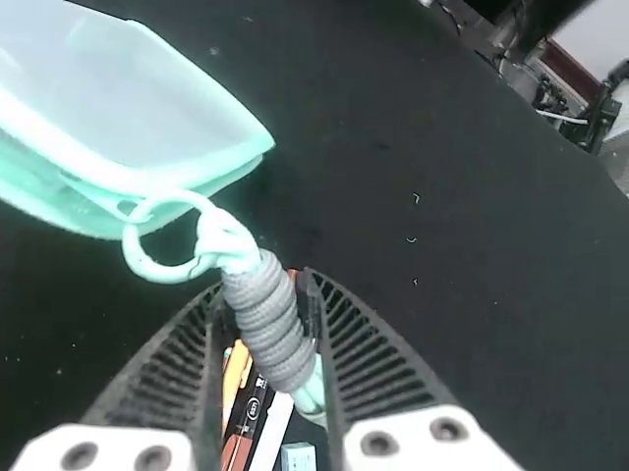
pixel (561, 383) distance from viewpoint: 32 centimeters
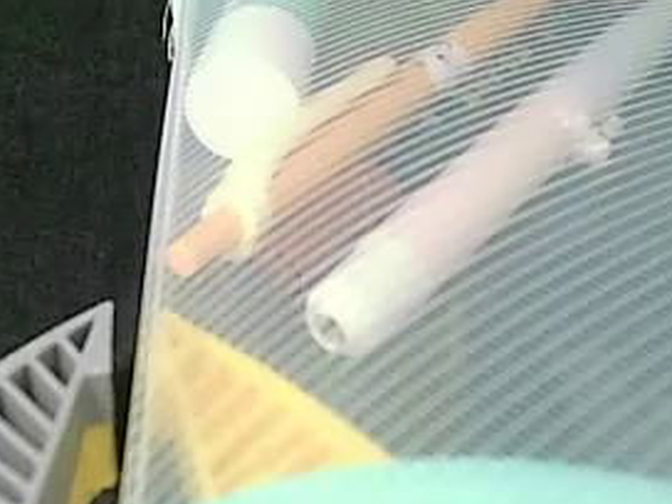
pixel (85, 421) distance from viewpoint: 11 centimeters
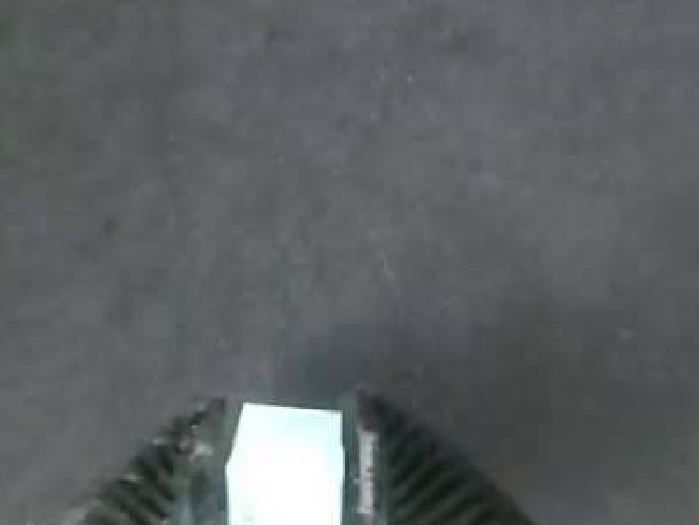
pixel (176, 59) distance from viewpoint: 13 centimeters
